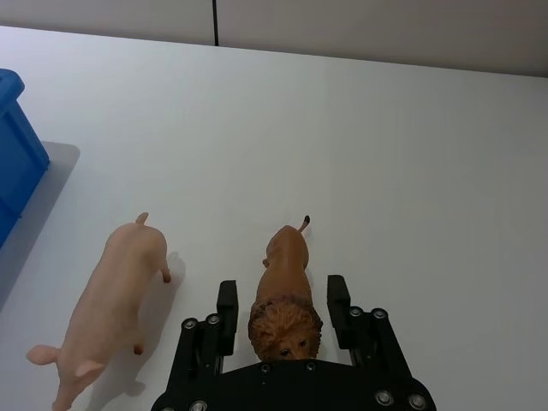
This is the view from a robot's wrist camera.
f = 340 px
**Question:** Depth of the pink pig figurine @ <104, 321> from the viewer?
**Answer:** I'd estimate 15.7cm.

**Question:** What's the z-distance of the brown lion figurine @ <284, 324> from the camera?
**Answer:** Roughly 13.5cm from the viewpoint.

